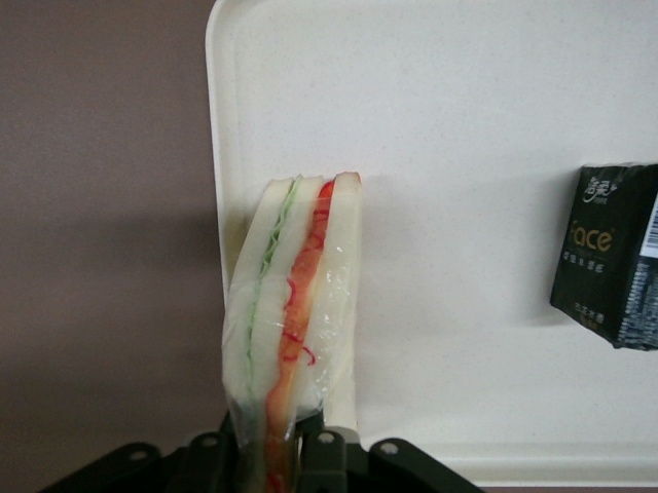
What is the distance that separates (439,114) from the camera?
0.196 m

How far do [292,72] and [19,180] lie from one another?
155 millimetres

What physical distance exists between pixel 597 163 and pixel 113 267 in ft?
0.851

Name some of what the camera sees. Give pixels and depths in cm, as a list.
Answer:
- sandwich [293, 338]: 14.2 cm

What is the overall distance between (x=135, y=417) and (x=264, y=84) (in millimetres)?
204

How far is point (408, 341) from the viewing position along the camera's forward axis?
22.0 centimetres

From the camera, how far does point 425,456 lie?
0.105m

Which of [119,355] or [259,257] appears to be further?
[119,355]

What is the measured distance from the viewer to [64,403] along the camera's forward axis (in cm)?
23.5

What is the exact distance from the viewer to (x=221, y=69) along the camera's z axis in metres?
0.194

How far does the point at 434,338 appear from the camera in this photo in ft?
0.720

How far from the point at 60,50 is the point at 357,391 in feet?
0.772

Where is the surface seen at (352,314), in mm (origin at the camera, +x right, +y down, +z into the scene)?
(8, 26, 161)

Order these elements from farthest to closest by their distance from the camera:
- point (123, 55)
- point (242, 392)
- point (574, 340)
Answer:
1. point (574, 340)
2. point (123, 55)
3. point (242, 392)

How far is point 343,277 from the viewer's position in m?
0.159

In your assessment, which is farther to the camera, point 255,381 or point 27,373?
point 27,373

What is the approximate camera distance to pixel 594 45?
0.188m

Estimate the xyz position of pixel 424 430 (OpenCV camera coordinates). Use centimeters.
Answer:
(5.4, 10.4, 23.1)
